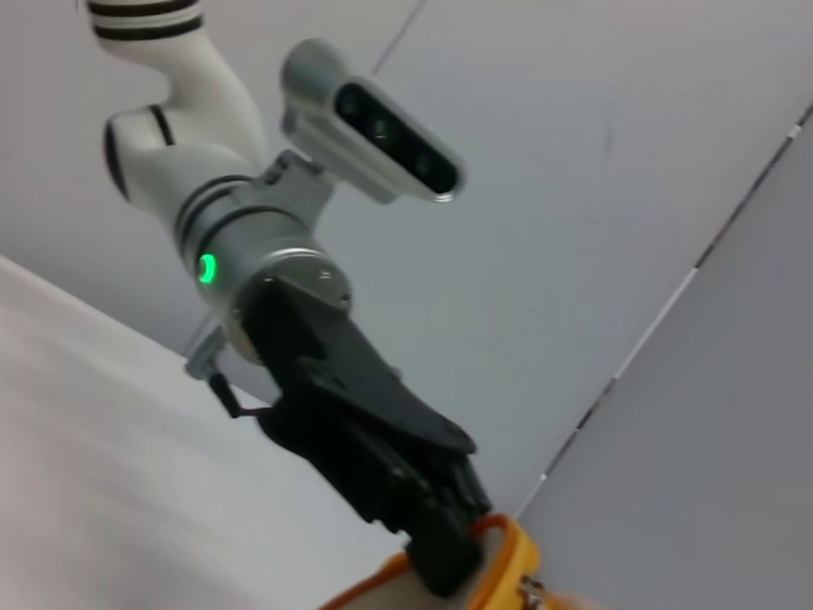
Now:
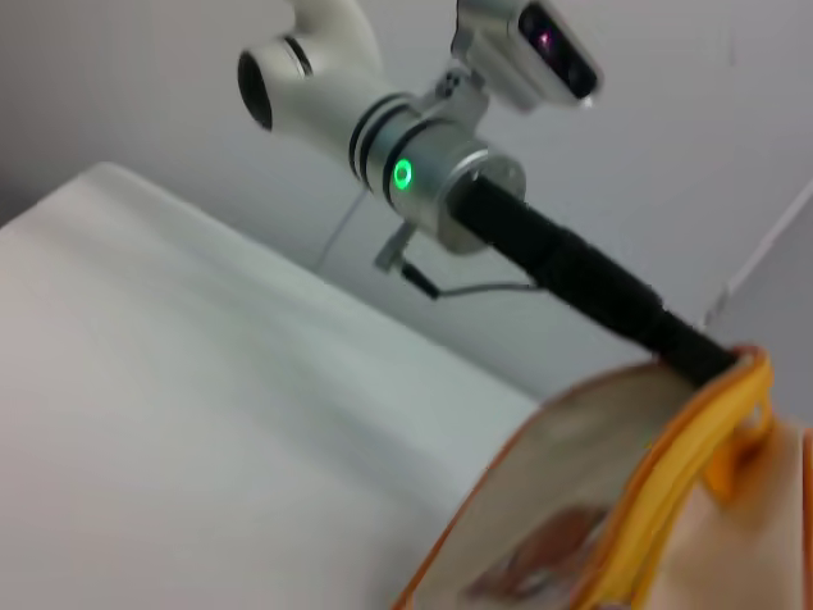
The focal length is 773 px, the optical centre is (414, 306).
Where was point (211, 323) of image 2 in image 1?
[48, 416]
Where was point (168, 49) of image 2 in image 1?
[32, 118]
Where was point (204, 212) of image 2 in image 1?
[65, 289]
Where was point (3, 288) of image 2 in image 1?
out of view
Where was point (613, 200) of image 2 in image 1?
[502, 287]
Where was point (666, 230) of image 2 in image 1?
[554, 318]
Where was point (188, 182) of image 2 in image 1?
[49, 257]
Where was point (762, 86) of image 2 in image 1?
[643, 181]
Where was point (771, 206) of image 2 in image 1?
[655, 297]
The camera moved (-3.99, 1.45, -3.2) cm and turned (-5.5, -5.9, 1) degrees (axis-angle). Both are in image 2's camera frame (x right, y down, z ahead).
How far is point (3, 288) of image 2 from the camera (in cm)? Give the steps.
Match in image 1: out of view, so can't triangulate
Depth ≈ 51.1 cm
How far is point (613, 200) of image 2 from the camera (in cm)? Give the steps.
Match in image 1: (502, 287)
Lens distortion: small
With the camera's turn undone = (502, 287) rotated by (5.5, 5.9, -1) degrees = (584, 209)
Shift in x = 584 − 613 = -29 px
Pixels from centre = 584 − 414 = 170 px
Depth = (focal length × move right − pixels from centre × move ahead) ÷ shift = (773 × (-3.99) − 170 × (-3.2)) ÷ (-29) = (-3084.27 − (-544)) ÷ (-29) = -2540.27 ÷ (-29) = 87.6 cm
